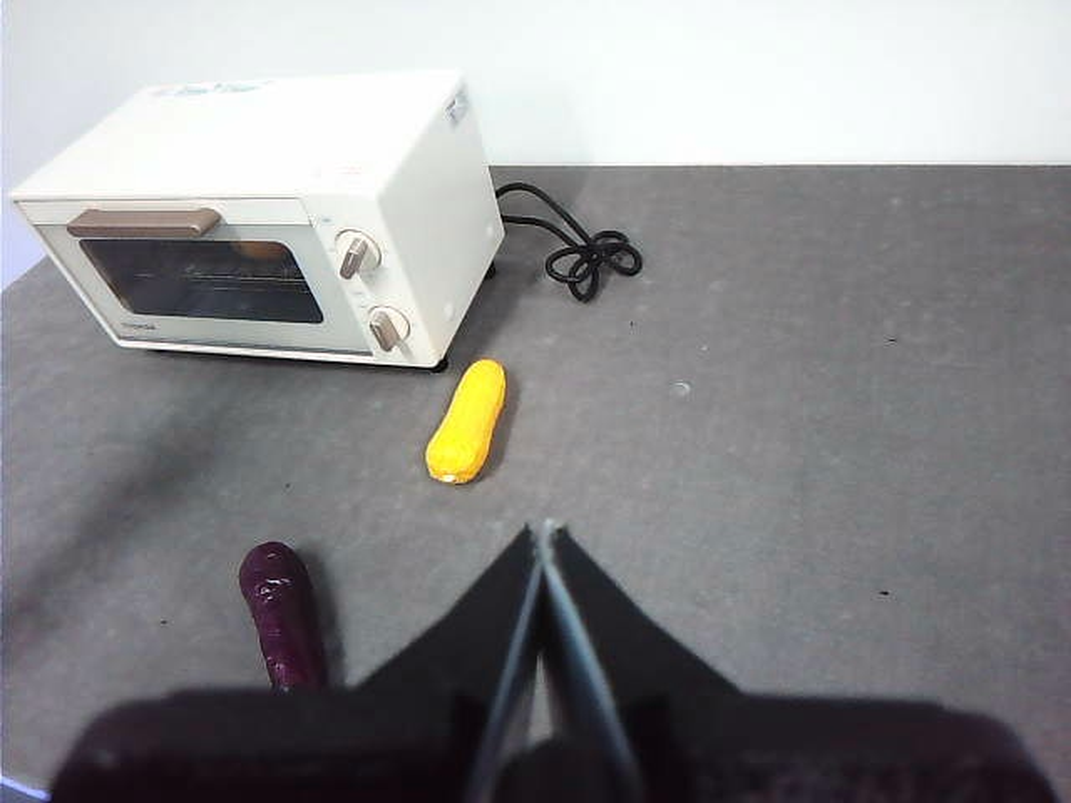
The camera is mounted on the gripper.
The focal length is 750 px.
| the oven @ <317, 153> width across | 26.6 centimetres |
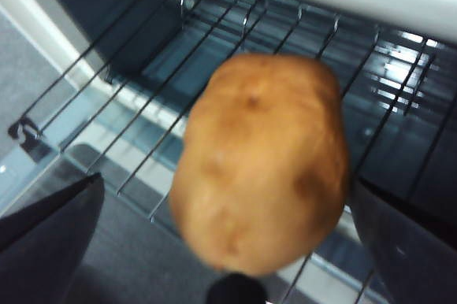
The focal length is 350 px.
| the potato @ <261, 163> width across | 5.9 centimetres |
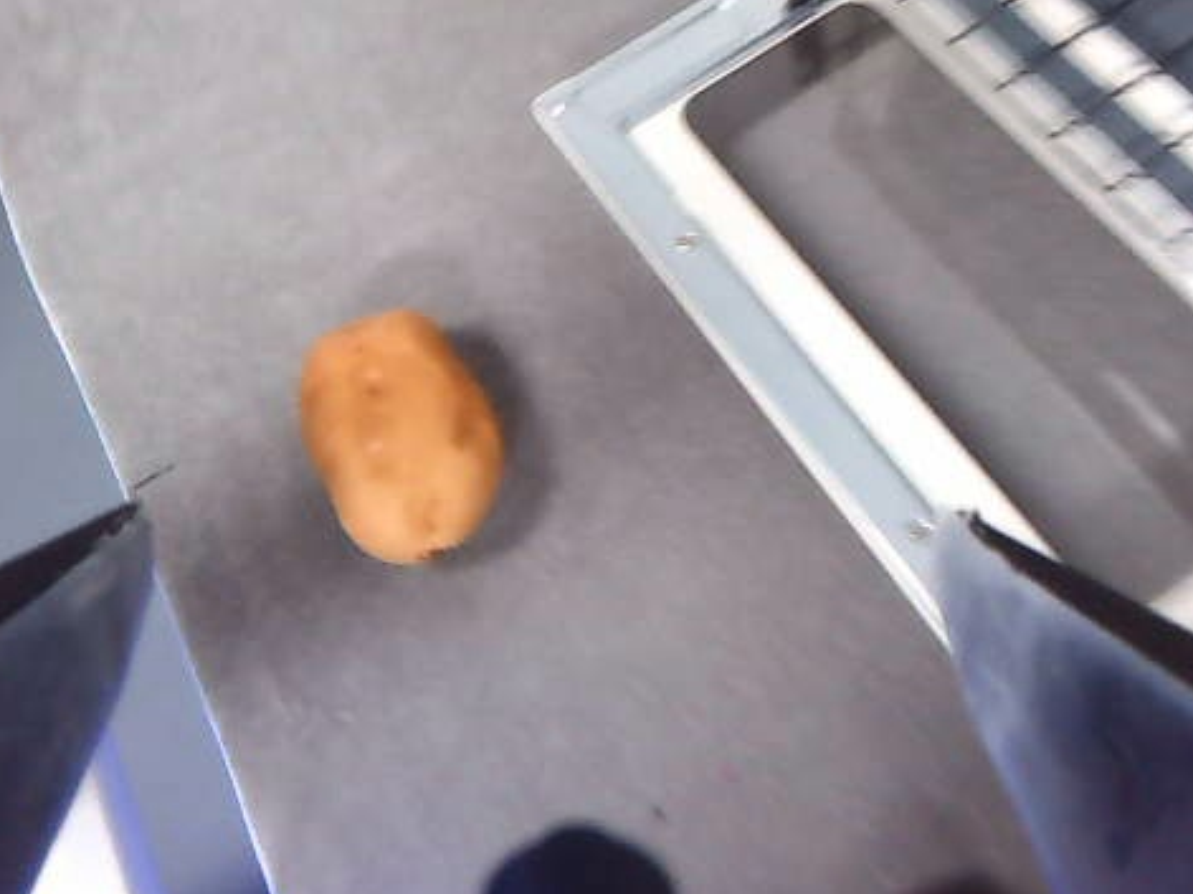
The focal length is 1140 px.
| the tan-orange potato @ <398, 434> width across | 6.4 centimetres |
